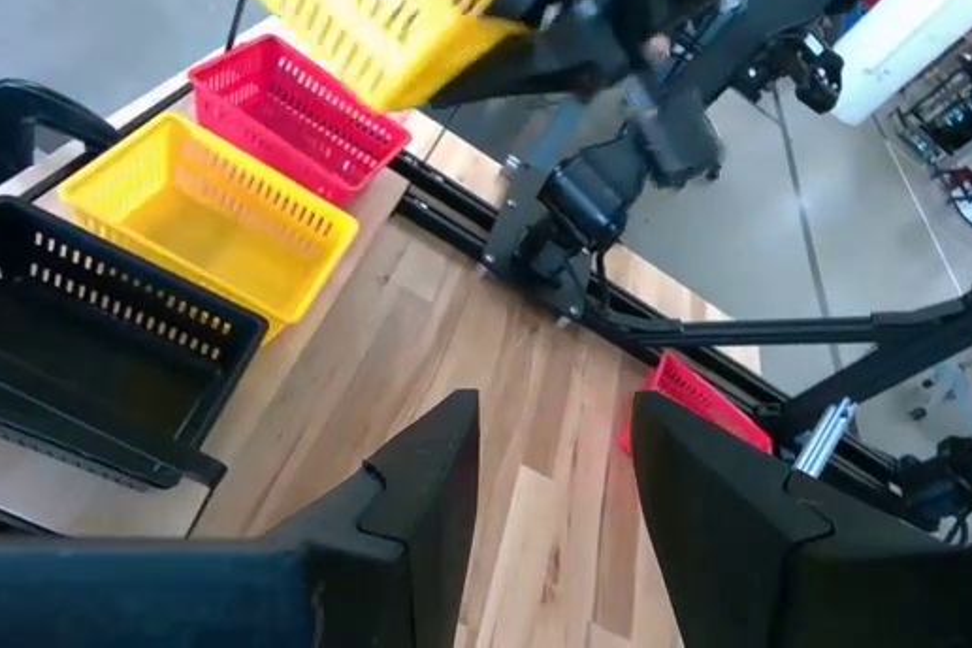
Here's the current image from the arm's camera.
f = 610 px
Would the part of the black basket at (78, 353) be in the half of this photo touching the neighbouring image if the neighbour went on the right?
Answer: no
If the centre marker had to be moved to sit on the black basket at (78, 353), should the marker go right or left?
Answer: left
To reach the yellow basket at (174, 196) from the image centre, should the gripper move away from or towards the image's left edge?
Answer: towards
